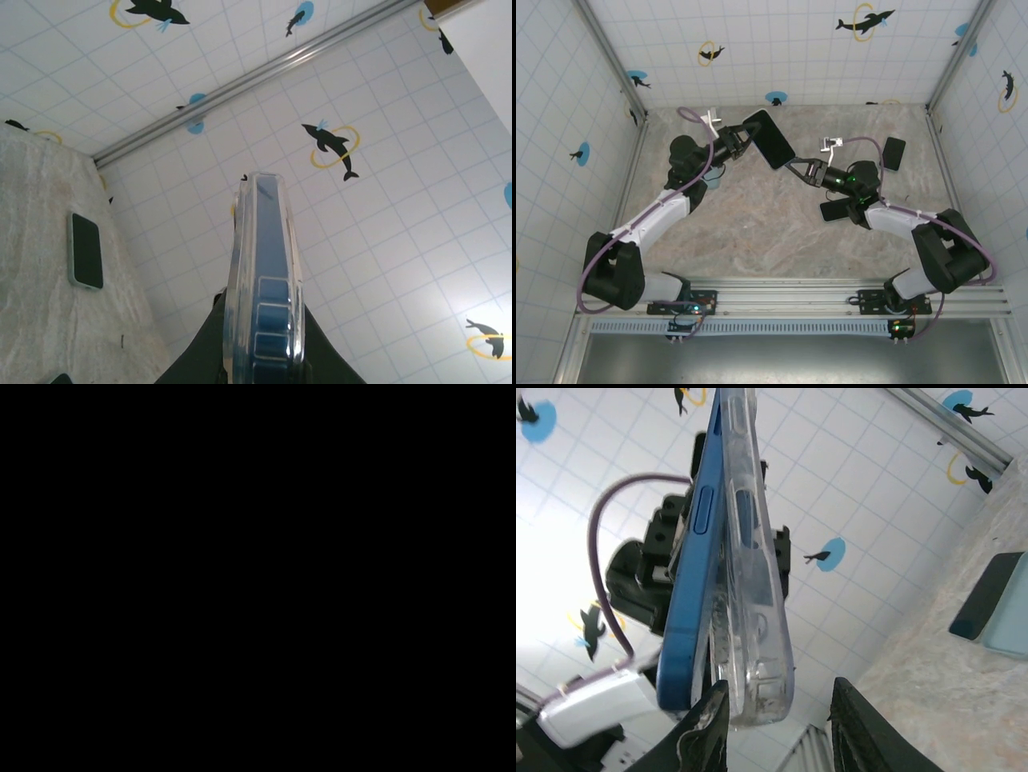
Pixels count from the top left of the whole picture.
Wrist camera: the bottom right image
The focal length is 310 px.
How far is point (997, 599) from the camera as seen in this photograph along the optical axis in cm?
42.8

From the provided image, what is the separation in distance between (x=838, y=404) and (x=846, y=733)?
749 millimetres

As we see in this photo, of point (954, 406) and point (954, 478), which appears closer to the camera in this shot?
point (954, 406)

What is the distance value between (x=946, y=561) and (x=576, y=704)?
2.171 feet

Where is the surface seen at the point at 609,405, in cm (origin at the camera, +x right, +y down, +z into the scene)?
(-35.8, -37.8, 66.8)

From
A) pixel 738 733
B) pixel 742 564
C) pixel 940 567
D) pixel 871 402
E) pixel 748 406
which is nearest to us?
pixel 742 564

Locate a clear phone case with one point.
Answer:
(756,588)

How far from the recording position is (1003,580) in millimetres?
437

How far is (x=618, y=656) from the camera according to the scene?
71.8 centimetres

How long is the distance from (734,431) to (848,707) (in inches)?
3.52

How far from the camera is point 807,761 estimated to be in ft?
2.137

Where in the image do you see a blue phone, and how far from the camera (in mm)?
(688, 588), 74 mm

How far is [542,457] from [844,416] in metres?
0.666

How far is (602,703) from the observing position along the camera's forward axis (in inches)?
13.04

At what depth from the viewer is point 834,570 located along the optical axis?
713 millimetres

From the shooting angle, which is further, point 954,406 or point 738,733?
point 738,733

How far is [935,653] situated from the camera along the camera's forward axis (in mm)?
496

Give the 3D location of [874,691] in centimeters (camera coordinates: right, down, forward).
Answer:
(18.7, 20.9, 58.3)

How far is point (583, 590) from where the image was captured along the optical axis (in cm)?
70.4
